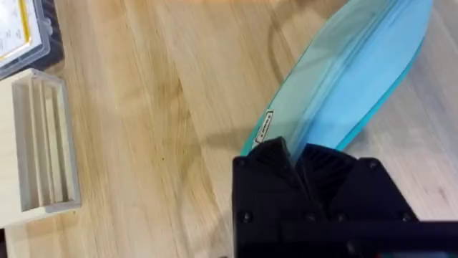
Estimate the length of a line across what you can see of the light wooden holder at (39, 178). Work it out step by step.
True size ≈ 18.7 cm
Opposite edges: (40, 72), (40, 217)
Size in the image = 217 − 72 = 145 px
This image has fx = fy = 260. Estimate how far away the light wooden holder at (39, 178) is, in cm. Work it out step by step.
Depth = focal length × true size ÷ size in the image = 260 × 18.7 ÷ 145 = 33.5 cm
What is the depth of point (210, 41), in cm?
33.6
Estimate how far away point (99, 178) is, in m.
0.34
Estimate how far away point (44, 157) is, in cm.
32.6
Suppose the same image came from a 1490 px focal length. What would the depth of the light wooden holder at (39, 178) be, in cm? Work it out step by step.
Depth = focal length × true size ÷ size in the image = 1490 × 18.7 ÷ 145 = 192.2 cm
